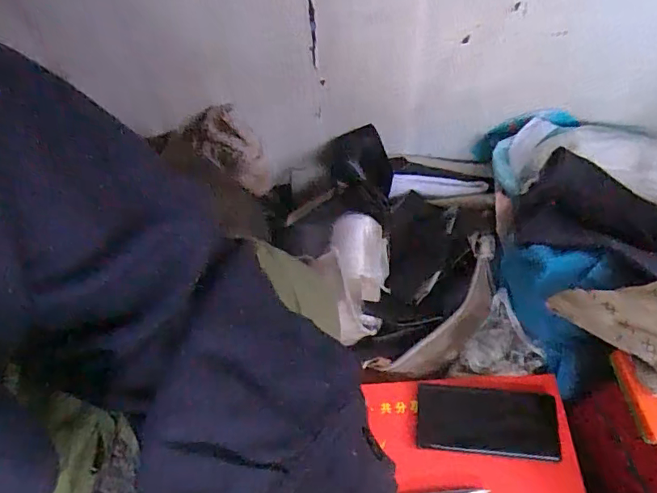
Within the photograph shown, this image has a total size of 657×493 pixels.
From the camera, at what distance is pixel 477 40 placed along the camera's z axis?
606 millimetres

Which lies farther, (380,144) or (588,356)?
(380,144)

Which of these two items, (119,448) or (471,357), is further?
(471,357)

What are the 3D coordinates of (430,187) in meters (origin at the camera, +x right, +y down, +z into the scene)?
(0.163, -0.093, 0.771)

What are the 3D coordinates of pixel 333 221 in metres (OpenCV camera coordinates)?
(0.008, -0.036, 0.713)

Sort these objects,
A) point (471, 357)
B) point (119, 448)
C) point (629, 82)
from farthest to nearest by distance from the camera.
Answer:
1. point (629, 82)
2. point (471, 357)
3. point (119, 448)

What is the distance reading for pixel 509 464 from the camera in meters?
0.54

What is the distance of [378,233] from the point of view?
69.0cm

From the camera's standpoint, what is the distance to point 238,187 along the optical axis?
2.298 feet

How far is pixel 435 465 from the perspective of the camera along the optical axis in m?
0.55

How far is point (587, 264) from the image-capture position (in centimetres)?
55.6

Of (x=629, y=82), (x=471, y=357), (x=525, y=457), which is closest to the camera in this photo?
(x=525, y=457)

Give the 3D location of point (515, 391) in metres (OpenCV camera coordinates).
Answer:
(0.228, 0.177, 0.584)

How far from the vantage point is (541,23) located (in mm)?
592

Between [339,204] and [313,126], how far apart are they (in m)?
0.12

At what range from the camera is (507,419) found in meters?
0.57

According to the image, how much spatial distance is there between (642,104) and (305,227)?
53.7 cm

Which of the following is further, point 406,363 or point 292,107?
point 292,107

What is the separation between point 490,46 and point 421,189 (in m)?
0.23

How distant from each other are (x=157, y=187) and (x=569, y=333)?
1.616 feet

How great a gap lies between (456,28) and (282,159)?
316 mm

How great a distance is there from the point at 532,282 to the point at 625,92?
34.1 centimetres

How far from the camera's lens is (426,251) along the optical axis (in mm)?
713
